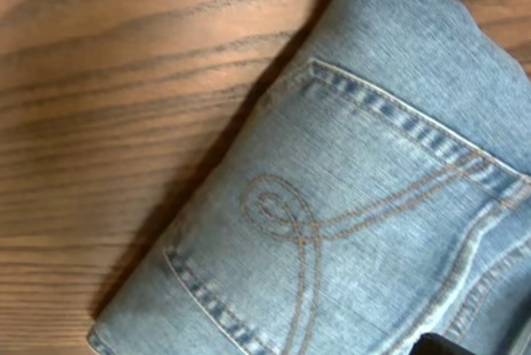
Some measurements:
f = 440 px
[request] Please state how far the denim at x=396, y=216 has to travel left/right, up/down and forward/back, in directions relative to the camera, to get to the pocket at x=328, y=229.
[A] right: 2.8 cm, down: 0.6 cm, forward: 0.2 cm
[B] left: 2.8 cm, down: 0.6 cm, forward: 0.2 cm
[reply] B
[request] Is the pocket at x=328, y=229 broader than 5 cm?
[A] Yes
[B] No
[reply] A
